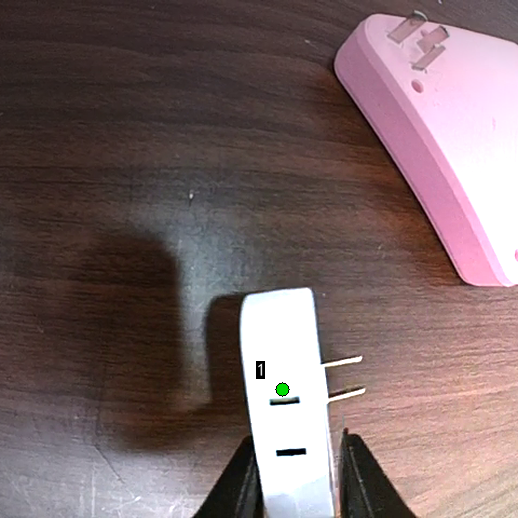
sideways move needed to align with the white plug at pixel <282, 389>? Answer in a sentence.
With respect to the gripper tips, the lateral displacement of the white plug at pixel <282, 389> is 0.2 inches to the left.

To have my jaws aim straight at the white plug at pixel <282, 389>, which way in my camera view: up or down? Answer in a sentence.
For the fingers to point right at the white plug at pixel <282, 389>, the wrist-cam view says move up.

